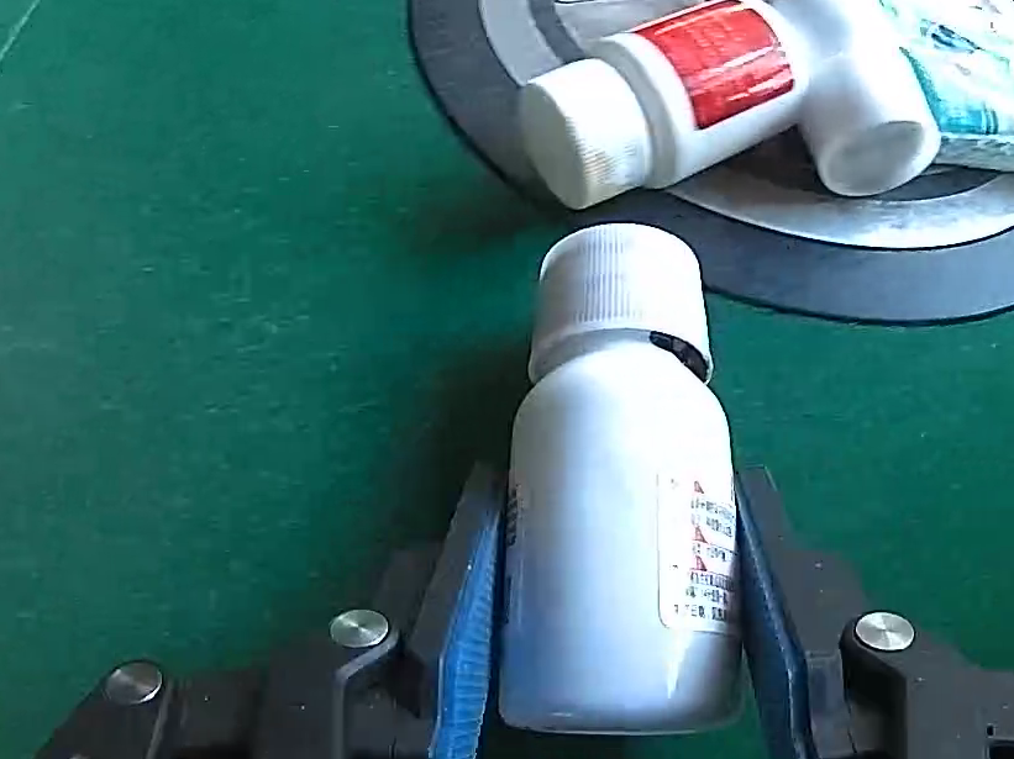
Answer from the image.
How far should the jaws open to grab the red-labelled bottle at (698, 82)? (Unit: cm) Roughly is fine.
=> roughly 3 centimetres
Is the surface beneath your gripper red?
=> No, the surface is green.
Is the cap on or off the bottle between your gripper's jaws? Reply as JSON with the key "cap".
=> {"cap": "on"}
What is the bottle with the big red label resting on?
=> It is resting on the round grey and black disc.
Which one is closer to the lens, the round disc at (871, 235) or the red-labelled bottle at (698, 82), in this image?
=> the red-labelled bottle
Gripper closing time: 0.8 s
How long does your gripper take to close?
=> It takes 0.8 s to close.
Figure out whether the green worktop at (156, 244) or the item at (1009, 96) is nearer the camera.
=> the green worktop
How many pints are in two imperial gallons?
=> 16 pints
